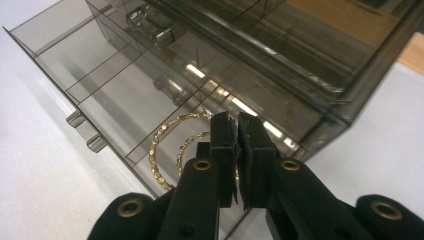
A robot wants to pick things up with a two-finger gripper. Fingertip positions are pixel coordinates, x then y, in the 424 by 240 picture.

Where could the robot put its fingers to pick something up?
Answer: [[85, 159], [122, 130]]

